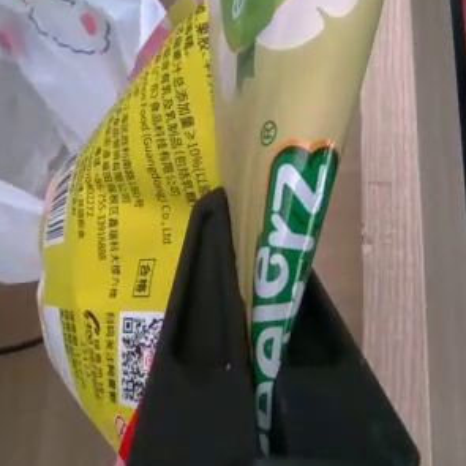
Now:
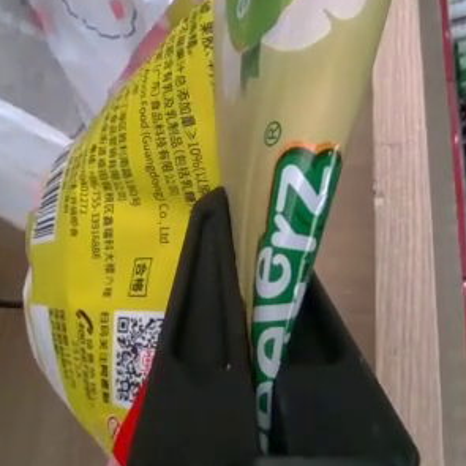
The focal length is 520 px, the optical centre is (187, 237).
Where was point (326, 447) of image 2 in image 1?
on the gripper
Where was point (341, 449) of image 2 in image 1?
on the gripper
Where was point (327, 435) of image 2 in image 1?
on the gripper
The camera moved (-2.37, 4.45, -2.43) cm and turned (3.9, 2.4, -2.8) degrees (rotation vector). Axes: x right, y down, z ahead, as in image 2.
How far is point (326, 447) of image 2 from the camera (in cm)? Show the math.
In image 1: it moves with the camera, so can't triangulate
Estimated depth: about 7.3 cm
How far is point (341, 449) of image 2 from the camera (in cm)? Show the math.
In image 1: it moves with the camera, so can't triangulate
Estimated depth: about 7.2 cm
